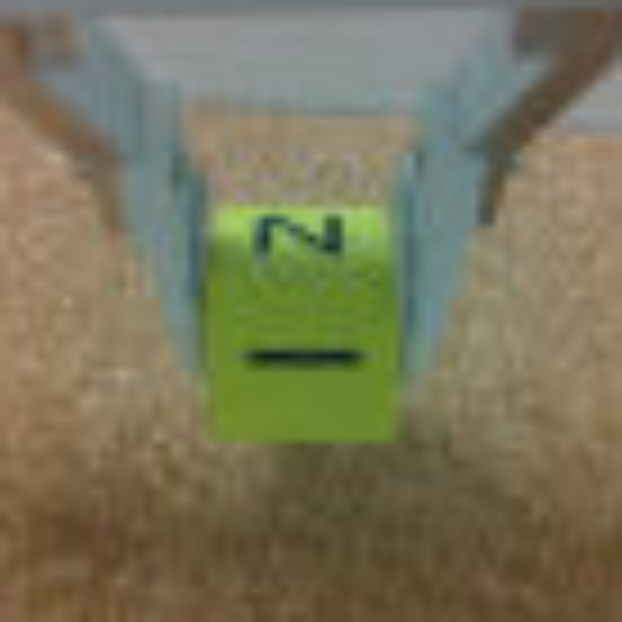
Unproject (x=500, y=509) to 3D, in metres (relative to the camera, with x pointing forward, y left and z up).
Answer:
(0.218, -0.044, -0.046)

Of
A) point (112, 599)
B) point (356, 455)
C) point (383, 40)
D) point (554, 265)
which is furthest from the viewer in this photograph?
point (383, 40)

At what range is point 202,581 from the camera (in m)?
0.199

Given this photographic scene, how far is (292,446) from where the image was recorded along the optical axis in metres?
0.227

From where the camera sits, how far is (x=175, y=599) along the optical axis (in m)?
0.196

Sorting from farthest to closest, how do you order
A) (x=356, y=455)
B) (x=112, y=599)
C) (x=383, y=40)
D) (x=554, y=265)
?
(x=383, y=40) > (x=554, y=265) > (x=356, y=455) > (x=112, y=599)

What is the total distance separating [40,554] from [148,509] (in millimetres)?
24

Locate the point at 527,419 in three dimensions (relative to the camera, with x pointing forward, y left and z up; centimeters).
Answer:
(23.8, -5.5, -2.7)

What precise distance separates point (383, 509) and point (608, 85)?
190mm

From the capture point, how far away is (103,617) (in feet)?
0.629

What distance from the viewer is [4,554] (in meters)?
0.201

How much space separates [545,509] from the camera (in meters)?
0.219

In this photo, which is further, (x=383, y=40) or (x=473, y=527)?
(x=383, y=40)

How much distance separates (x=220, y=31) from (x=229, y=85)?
0.061 feet

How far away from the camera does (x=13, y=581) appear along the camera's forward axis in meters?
0.196

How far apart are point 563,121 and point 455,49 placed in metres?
0.047

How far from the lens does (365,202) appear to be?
0.985 ft

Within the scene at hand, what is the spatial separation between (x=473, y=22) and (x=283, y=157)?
7.9 centimetres

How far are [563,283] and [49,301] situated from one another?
146 millimetres

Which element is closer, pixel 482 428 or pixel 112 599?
pixel 112 599

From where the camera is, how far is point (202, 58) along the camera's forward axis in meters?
0.330

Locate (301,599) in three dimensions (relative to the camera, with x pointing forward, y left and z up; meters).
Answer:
(0.197, 0.002, -0.060)
